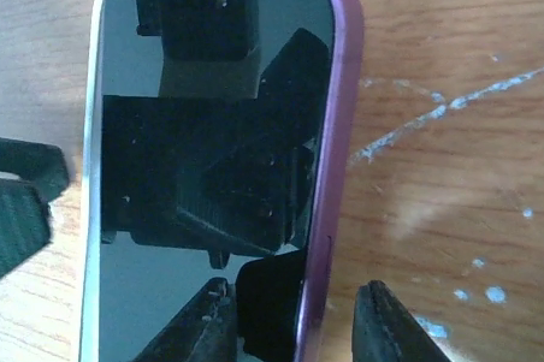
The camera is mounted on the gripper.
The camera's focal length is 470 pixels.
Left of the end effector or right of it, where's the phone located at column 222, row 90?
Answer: I'd say left.
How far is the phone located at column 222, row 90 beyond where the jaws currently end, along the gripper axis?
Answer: The phone located at column 222, row 90: 1.1 inches.
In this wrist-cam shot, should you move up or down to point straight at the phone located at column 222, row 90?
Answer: Move up in the image.
